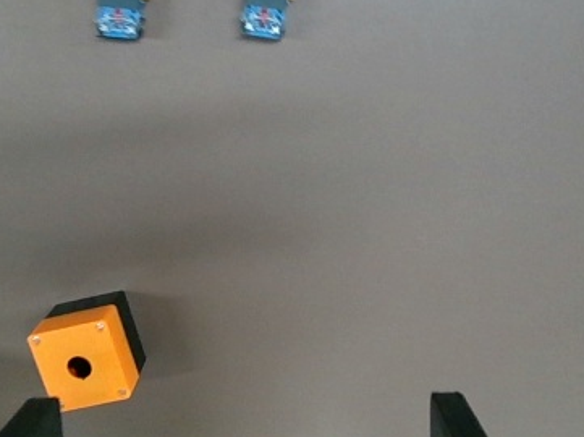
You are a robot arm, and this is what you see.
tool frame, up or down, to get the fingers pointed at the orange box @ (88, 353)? Down.
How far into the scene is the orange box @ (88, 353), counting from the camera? About 21.2 inches.
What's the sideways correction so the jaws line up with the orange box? 6.2 inches to the left.
